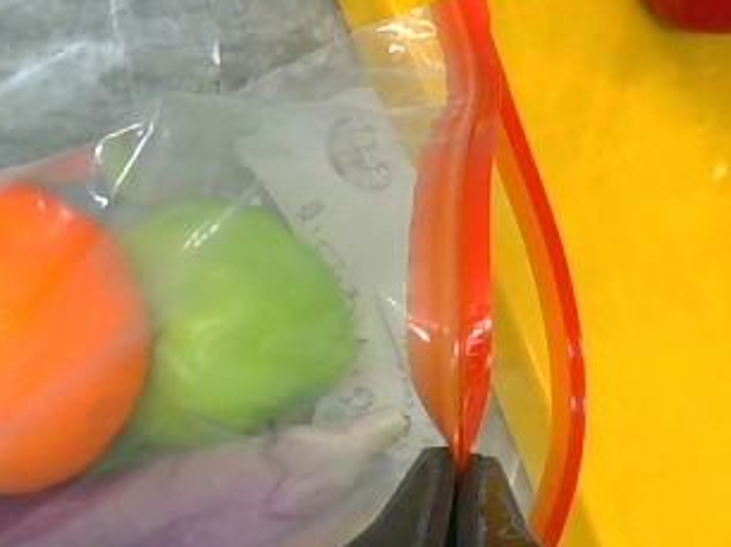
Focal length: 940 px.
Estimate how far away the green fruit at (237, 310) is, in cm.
26.5
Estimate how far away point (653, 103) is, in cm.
46.2
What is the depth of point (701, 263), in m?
0.47
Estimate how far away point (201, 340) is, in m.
0.24
